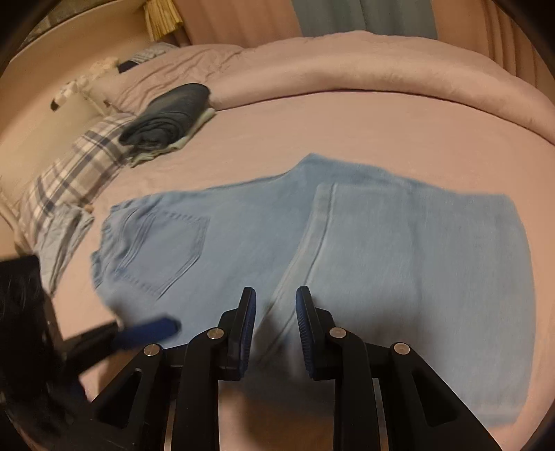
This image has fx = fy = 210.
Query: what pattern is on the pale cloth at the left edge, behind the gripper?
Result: dark plaid check
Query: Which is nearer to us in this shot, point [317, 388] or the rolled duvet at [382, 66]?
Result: Point [317, 388].
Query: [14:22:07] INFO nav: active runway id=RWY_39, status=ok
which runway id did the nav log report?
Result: The log reports runway id RWY_39.
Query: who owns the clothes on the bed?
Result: Can't tell, nothing in the photo shows whose they are.
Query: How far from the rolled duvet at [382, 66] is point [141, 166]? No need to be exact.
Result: My estimate is 60cm.
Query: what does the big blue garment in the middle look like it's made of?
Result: denim-like fabric
